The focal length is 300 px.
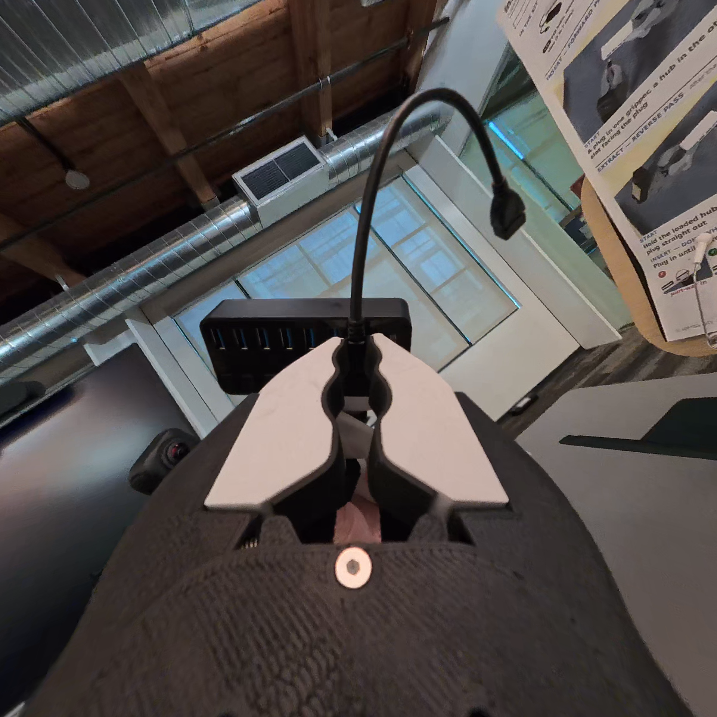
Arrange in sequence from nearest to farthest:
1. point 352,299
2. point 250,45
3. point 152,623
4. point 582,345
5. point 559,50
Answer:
1. point 152,623
2. point 352,299
3. point 559,50
4. point 250,45
5. point 582,345

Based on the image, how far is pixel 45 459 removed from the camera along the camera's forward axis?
1.254 m

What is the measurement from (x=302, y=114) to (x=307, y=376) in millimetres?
3543

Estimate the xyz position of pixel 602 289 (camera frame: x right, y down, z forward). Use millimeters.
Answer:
(2396, -680, 2953)

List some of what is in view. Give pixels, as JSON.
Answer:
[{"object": "short black cable", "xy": [372, 186]}]

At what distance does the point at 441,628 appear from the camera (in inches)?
1.71

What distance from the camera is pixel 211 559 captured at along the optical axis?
2.15 inches

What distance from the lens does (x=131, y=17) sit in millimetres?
1170

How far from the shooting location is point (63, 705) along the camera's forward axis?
0.039 m

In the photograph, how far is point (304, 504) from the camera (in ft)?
0.228

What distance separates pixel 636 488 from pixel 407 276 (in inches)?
122.73

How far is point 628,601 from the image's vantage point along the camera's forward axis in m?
0.273

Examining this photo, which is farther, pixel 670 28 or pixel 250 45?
pixel 250 45

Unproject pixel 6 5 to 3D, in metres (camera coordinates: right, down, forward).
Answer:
(-1.148, -1.153, 0.983)

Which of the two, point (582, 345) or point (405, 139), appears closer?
point (405, 139)

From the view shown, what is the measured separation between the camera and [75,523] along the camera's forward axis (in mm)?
1211

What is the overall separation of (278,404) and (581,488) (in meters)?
0.507

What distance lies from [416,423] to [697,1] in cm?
39.5
